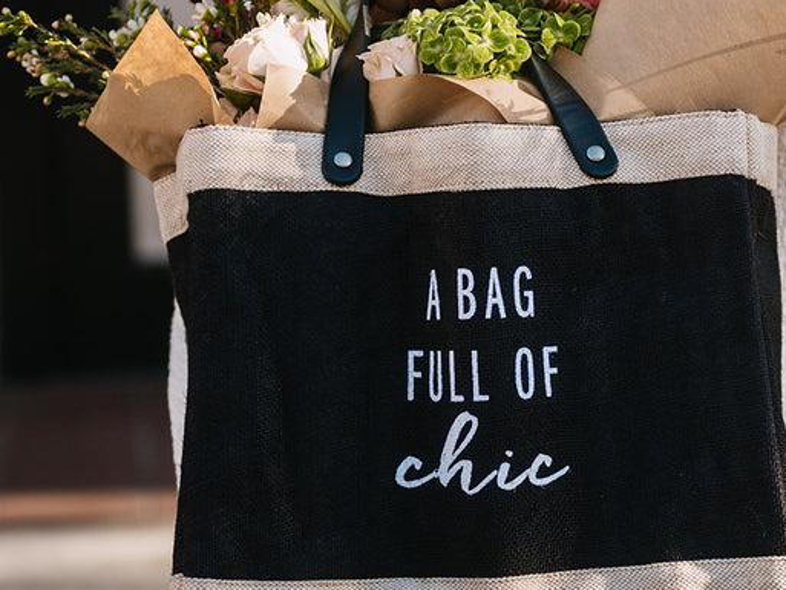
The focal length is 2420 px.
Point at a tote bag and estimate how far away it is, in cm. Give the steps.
Location: (477, 411)
Edges: (181, 486), (779, 336)
Span in the image = sqrt((779 - 181)**2 + (486 - 336)**2) = 617 px
Real span ~ 30.5 cm
Depth = focal length * real span / span in the image = 2420 * 30.5 / 617 = 119.6 cm
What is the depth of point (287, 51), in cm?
122.7
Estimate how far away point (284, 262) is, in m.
1.20
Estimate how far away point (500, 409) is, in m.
1.19
